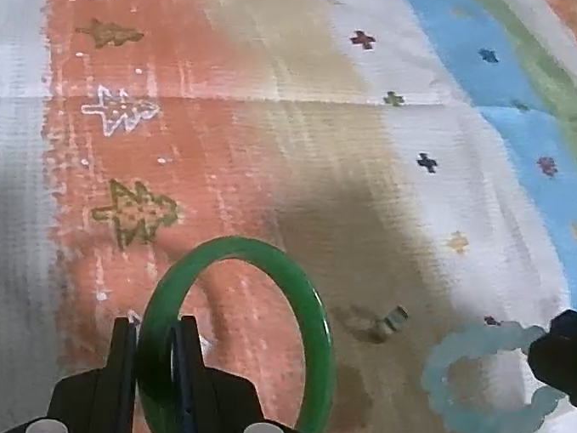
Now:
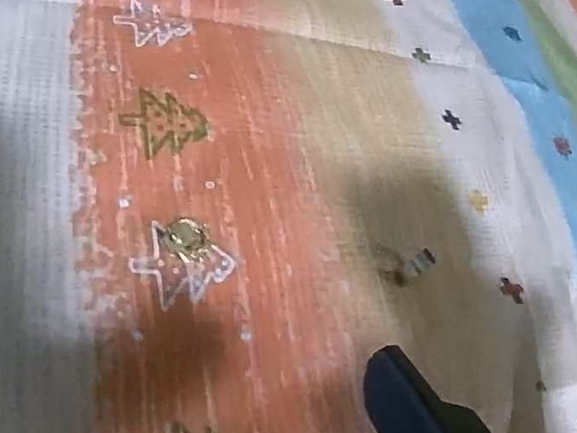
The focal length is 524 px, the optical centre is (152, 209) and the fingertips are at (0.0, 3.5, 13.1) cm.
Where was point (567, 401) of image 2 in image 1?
out of view
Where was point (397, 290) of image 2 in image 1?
[374, 350]
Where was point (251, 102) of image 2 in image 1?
[220, 180]
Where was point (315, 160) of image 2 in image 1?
[287, 230]
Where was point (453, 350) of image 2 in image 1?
[433, 404]
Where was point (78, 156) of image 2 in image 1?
[56, 255]
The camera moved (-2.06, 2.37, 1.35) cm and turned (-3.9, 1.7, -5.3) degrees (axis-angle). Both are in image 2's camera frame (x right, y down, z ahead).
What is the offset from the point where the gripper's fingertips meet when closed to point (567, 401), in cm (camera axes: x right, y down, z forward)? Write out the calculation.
Match in image 1: out of view, so can't triangulate
Depth by eye ≈ 21.1 cm
Right of the camera ≈ 23.4 cm
Down from the camera ≈ 10.8 cm
From the fingertips = (right, down, depth) - fingertips = (23.4, 10.8, 21.1) - (0.0, 3.5, 13.1) = (23.4, 7.3, 8.0) cm
Is that point where the fingertips would close? no
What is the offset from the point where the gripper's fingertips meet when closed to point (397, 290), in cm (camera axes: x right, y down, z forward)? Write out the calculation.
Match in image 1: (374, 350)
Lens distortion: noticeable, but triangulation still works here
Without the rotation = (374, 350) rotated by (3.9, -1.7, 5.3) degrees = (340, 330)
Disparity in x = 340 - 397 = -57 px
Pixels from centre = 340 - 152 = 188 px
Depth = (focal length * move right - pixels from centre * move ahead) / disparity = (524 * (-2.06) - 188 * 1.35) / (-57) = (-1079.44 - 253.8) / (-57) = -1333.24 / (-57) = 23.4 cm
Right of the camera ≈ 12.0 cm
Down from the camera ≈ 4.0 cm
From the fingertips = (right, down, depth) - fingertips = (12.0, 4.0, 23.4) - (0.0, 3.5, 13.1) = (12.0, 0.5, 10.3) cm
Is that point where the fingertips would close? no
